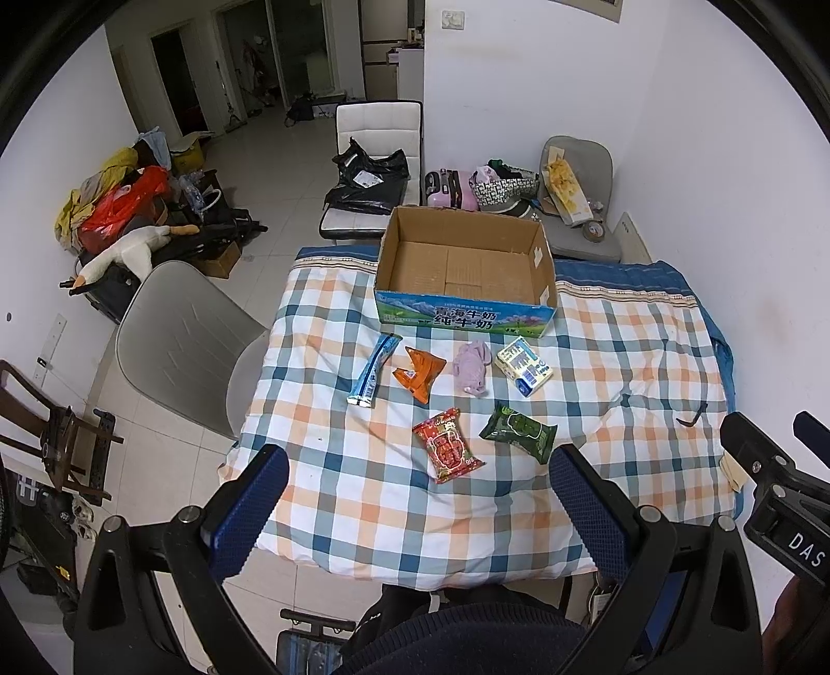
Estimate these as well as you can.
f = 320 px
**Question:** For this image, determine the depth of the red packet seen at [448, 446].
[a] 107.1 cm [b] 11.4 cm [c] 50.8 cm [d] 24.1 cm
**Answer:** [c] 50.8 cm

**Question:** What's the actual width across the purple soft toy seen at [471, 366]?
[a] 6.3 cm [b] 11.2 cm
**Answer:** [a] 6.3 cm

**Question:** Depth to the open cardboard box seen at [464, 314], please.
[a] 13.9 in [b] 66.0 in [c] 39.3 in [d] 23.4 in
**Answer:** [d] 23.4 in

